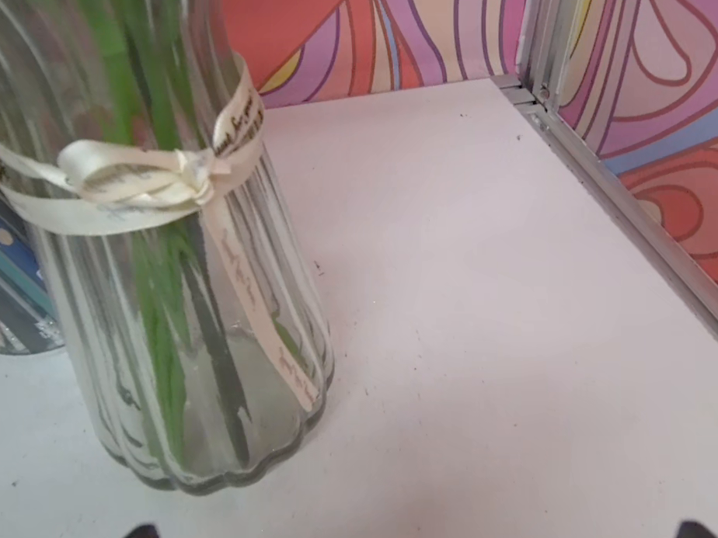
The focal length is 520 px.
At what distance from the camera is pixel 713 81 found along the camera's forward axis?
31.7cm

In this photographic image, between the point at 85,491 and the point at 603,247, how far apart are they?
309 mm

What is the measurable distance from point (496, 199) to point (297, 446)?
21.2 centimetres

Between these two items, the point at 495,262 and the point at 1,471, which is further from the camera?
the point at 495,262

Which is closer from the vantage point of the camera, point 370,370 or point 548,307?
point 370,370

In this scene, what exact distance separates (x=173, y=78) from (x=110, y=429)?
5.68 inches

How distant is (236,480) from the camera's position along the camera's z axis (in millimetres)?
240

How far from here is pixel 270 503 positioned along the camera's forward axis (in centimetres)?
23.5

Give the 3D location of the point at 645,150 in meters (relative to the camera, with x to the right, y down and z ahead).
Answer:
(0.233, -0.089, 0.396)

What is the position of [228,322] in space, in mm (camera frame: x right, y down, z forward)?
(-43, 17, 184)

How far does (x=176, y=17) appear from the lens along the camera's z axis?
0.123 meters

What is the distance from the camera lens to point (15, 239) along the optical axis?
253 mm

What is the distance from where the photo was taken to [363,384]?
0.270 meters

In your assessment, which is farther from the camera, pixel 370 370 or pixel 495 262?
pixel 495 262

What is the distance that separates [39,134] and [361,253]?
0.217m

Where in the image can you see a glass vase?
(184,314)

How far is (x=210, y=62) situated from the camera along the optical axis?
0.450ft

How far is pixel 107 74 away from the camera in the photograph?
0.123m
